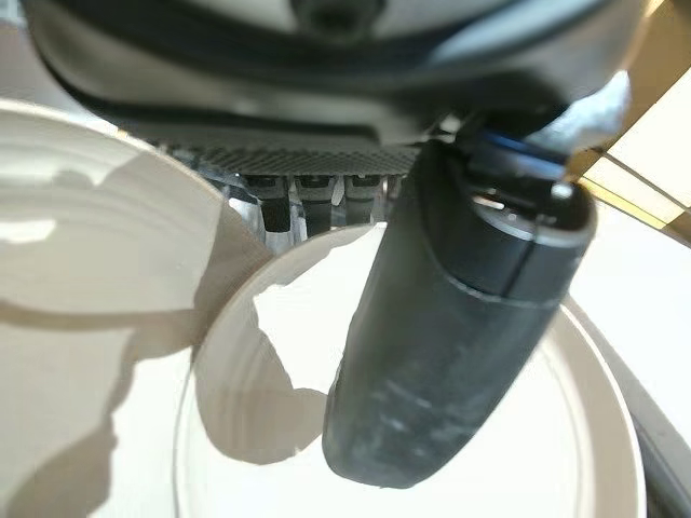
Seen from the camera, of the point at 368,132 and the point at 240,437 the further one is the point at 240,437.
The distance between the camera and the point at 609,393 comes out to 6.0 inches.
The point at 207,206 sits 6.2 inches from the camera.
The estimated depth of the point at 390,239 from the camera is 2.4 inches.
